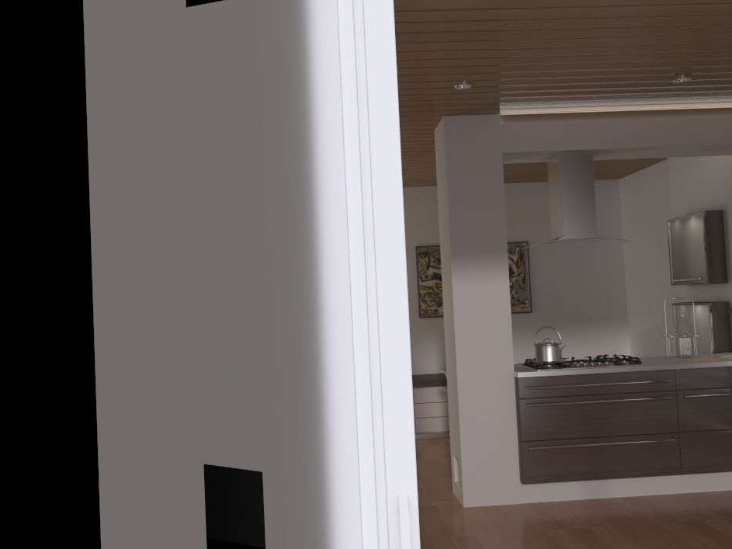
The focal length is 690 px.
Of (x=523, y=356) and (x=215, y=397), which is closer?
(x=215, y=397)

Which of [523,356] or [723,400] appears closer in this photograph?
[723,400]

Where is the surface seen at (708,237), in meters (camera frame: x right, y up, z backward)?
(2.79, 0.30, -5.65)

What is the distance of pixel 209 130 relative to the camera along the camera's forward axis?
1260 mm

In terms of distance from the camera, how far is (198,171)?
1.26 m

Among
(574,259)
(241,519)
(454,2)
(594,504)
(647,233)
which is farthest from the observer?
(574,259)

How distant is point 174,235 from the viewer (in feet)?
4.10

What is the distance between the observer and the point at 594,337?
7810 millimetres

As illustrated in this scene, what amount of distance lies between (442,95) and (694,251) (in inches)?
113

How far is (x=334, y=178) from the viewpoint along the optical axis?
1.27 metres

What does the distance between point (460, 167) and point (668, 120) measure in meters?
1.53

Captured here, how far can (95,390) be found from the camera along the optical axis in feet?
4.03

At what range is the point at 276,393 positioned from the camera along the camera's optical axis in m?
1.25

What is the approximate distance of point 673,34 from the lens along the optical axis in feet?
11.4

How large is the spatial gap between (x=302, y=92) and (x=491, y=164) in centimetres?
371

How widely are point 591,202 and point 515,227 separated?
9.46 ft

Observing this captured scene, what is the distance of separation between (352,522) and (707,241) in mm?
5270

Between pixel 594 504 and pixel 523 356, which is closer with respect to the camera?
pixel 594 504

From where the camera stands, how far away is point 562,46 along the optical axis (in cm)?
357

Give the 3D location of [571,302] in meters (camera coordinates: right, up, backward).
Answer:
(2.33, -0.32, -7.81)

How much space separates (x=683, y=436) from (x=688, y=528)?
80 cm

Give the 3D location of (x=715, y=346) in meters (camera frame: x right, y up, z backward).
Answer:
(2.83, -0.59, -5.61)

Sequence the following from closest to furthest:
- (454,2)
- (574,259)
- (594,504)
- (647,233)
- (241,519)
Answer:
(241,519)
(454,2)
(594,504)
(647,233)
(574,259)
